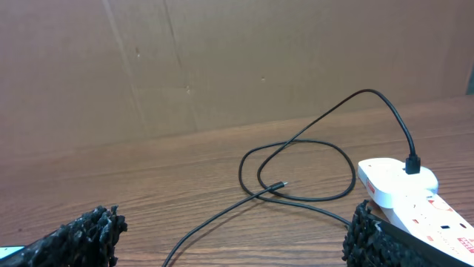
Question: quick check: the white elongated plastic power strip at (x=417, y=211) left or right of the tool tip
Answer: right

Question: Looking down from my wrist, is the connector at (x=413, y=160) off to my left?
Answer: no

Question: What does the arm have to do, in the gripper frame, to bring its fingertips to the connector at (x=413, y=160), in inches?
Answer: right 7.9 in, down 2.7 in, forward 6.3 in

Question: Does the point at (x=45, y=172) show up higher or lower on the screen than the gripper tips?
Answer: higher

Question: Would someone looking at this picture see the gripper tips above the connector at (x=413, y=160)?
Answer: no

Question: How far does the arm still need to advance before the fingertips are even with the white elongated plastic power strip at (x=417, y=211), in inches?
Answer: roughly 5.3 in

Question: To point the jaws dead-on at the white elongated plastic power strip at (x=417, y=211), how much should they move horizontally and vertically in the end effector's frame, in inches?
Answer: right 7.9 in, down 4.6 in

